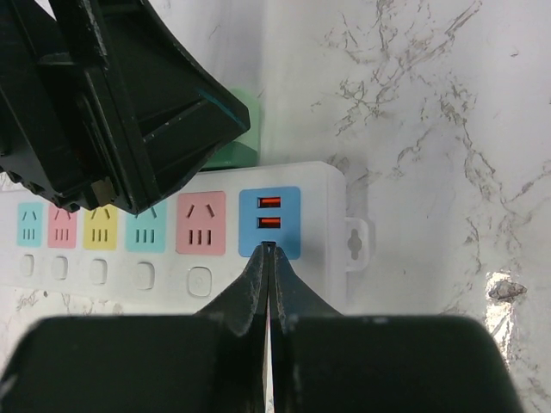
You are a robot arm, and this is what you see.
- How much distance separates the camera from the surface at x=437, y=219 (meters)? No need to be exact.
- 0.16 meters
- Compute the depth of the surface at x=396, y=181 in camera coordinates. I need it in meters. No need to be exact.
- 0.17 meters
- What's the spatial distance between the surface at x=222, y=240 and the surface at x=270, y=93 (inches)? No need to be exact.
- 4 inches
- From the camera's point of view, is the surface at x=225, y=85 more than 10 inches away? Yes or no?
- No
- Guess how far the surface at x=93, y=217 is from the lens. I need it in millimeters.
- 223 millimeters
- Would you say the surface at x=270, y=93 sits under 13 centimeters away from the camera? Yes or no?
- No
